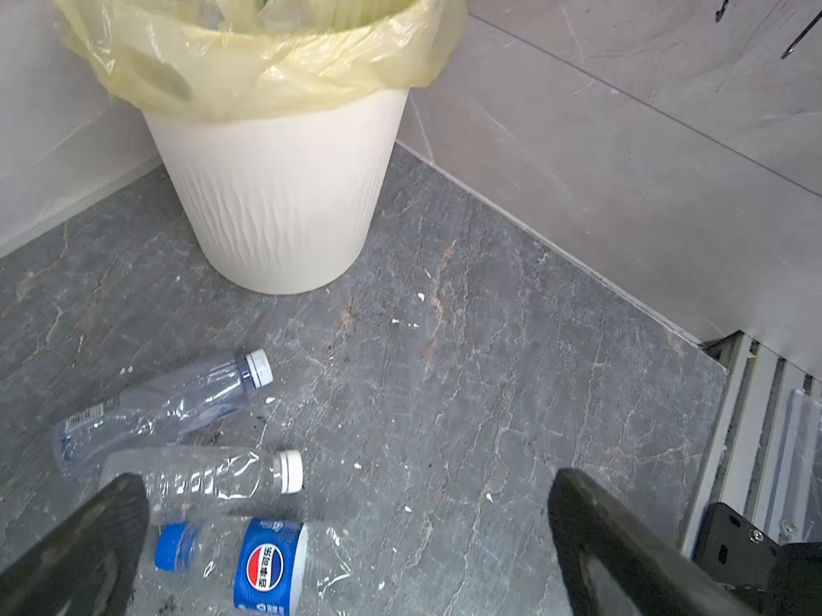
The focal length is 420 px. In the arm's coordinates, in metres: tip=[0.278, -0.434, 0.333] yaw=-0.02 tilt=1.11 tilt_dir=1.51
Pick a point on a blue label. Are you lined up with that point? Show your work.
Blue label: pixel (266, 584)
Going straight down, the gripper lands at: (314, 571)
Gap right in the picture ≈ -0.036 m
Gap up in the picture ≈ -0.010 m
Picture right, in the arm's axes = (cos(yaw), sin(yaw)) = (cos(-0.02), sin(-0.02)) = (1.000, -0.020)
Picture up, in the arm's axes = (-sin(yaw), cos(yaw)) = (0.020, 1.000)
Move = gap right × picture right + gap up × picture up = -0.036 × (1.000, -0.020) + (-0.010) × (0.020, 1.000) = (-0.036, -0.009) m
Target = tip + move = (0.278, -0.434) + (-0.036, -0.009) = (0.242, -0.443) m
Distance to move = √((-0.036)² + (-0.009)²) = 0.037 m
Lined up (within 0.02 m)? 0.037 ≥ 0.02, so no
